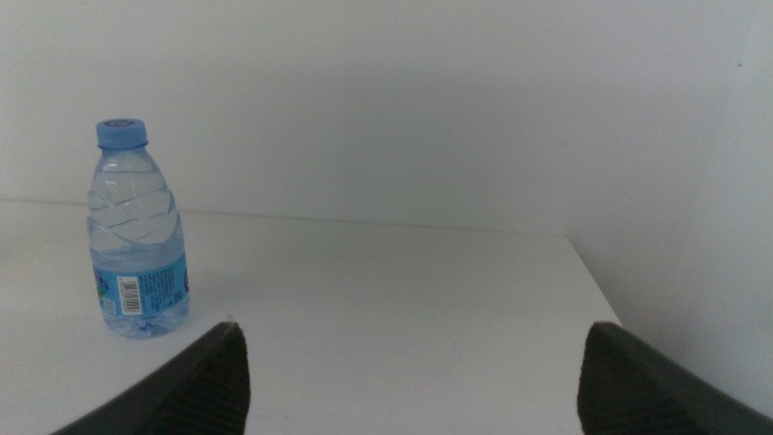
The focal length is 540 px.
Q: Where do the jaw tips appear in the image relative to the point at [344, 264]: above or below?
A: The jaw tips appear below the point at [344, 264] in the image.
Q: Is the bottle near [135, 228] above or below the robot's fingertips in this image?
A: In the image, the bottle near [135, 228] is above the robot's fingertips.
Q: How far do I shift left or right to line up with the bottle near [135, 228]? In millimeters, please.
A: Best guess: 186 millimeters left.
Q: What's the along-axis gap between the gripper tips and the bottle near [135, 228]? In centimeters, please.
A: Roughly 26.4 centimeters ahead of the tips.
